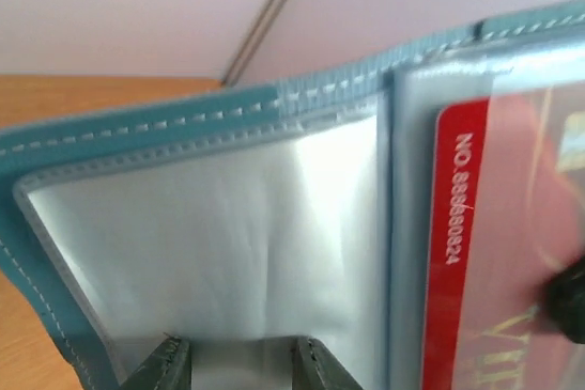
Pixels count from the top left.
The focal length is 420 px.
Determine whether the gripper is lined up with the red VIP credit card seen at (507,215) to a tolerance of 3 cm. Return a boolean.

false

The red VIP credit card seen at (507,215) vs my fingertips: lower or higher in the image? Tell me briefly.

In the image, the red VIP credit card seen at (507,215) appears higher than the fingertips.

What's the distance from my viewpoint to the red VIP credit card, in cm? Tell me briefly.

7.9 cm.

